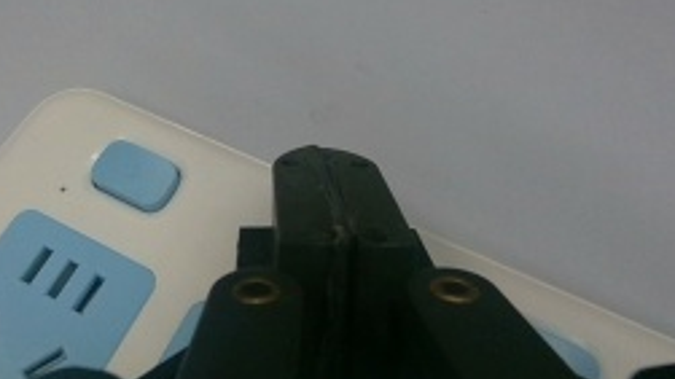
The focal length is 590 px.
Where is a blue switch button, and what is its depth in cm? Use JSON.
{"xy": [135, 176], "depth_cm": 12.0}
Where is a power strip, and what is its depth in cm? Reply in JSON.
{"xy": [60, 272], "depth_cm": 11.2}
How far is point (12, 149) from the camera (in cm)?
12.7
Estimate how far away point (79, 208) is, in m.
0.119
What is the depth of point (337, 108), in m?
0.163
